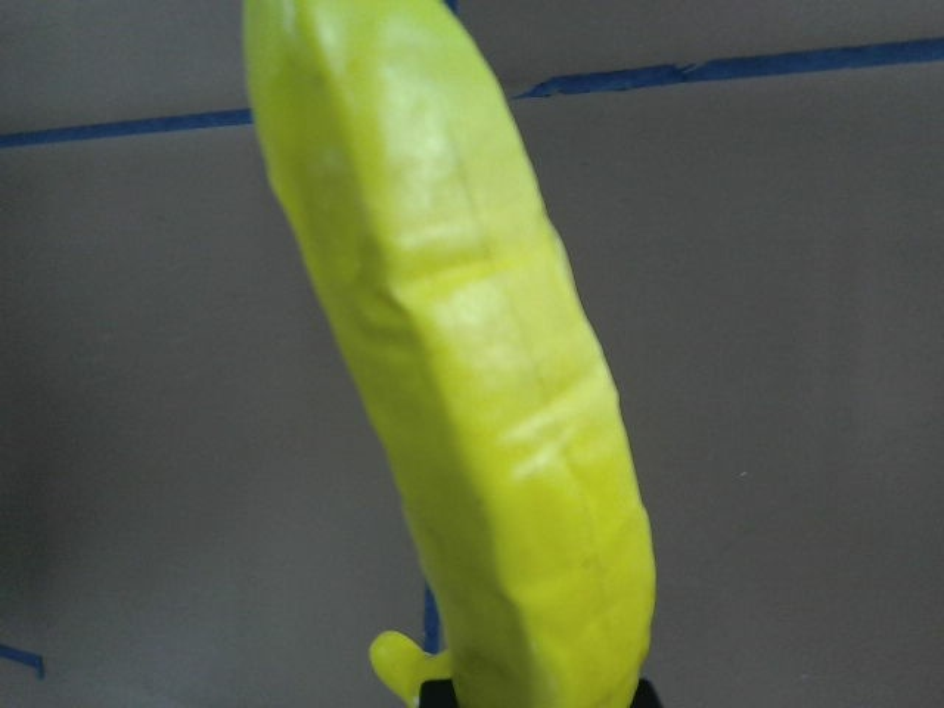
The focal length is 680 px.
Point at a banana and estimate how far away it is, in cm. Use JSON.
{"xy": [401, 176], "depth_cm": 10.7}
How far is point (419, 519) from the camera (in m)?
0.121
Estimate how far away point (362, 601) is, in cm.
41.2
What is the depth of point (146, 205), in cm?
46.7
